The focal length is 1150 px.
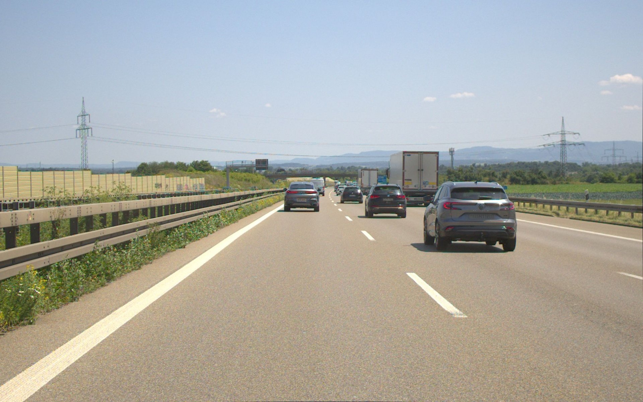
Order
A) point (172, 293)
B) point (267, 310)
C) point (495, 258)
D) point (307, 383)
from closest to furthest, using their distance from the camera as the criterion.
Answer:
point (307, 383), point (267, 310), point (172, 293), point (495, 258)

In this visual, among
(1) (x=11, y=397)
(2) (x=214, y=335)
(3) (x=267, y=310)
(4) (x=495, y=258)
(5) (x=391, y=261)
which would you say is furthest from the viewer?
(4) (x=495, y=258)

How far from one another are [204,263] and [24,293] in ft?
29.2

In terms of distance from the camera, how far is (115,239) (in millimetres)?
18967

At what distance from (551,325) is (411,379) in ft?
13.2

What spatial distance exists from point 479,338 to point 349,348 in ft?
4.77

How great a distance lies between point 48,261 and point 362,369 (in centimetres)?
602

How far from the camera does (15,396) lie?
8155 mm

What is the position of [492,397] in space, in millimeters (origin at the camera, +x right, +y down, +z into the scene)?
(1237, 1419, 8194)

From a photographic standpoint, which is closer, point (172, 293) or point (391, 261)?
point (172, 293)

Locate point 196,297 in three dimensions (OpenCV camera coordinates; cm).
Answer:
(-161, 131, 1508)

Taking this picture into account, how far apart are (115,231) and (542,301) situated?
7.41 meters

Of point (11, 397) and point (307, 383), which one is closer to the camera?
point (11, 397)

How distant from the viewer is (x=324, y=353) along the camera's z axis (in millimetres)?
10250

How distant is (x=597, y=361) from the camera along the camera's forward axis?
9895 mm

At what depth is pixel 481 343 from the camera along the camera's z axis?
1103cm

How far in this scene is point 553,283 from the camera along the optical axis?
17.5 metres

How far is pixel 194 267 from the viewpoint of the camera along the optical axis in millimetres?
20204

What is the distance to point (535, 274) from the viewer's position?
19318 mm

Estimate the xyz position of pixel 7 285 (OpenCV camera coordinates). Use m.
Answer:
(-3.37, 0.95, 12.40)

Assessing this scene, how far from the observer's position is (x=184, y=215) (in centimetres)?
2842

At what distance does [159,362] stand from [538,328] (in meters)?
4.45
